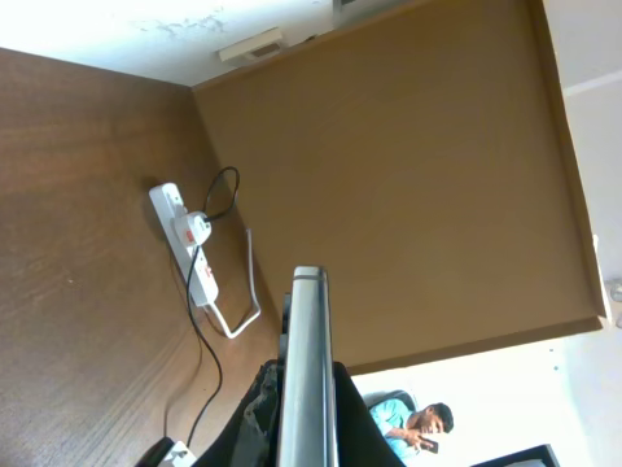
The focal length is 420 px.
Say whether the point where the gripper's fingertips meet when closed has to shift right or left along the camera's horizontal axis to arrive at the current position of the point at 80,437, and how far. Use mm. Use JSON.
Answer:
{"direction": "left", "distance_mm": 213}

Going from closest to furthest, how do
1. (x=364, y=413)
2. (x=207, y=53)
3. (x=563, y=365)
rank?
(x=364, y=413) → (x=207, y=53) → (x=563, y=365)

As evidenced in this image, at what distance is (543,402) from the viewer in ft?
8.930

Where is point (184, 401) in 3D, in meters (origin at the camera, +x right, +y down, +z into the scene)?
(-0.172, 0.229, 0.572)

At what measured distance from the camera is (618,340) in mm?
2566

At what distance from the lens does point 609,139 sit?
82.63 inches

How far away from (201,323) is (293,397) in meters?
0.656

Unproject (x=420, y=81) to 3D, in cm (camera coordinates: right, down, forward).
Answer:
(24.6, -34.2, 94.3)

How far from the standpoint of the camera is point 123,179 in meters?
0.595

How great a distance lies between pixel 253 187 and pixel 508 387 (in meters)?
2.460

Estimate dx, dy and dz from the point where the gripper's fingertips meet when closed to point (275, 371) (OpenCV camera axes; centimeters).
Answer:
(-0.6, -0.6, -1.1)

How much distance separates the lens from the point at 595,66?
188.5cm

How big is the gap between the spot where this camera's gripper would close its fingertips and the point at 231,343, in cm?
72.5

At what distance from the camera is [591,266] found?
3.190ft

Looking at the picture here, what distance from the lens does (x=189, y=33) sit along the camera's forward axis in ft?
1.999

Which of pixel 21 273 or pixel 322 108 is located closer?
pixel 21 273

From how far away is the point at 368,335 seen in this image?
1.110m

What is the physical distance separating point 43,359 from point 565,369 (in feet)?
9.947

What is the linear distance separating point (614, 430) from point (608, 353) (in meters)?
0.565

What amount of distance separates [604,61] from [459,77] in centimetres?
143.5

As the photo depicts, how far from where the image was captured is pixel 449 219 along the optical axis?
1.009m

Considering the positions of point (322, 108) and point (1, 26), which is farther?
point (322, 108)

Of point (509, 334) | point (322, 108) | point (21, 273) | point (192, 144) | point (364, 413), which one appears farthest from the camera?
point (509, 334)

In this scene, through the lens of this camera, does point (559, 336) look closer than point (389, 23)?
No

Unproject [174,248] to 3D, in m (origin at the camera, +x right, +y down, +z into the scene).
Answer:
(-0.218, 0.024, 0.671)

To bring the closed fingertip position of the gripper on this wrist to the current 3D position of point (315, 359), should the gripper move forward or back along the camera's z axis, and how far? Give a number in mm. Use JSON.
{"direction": "back", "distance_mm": 17}

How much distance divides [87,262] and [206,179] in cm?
47.2
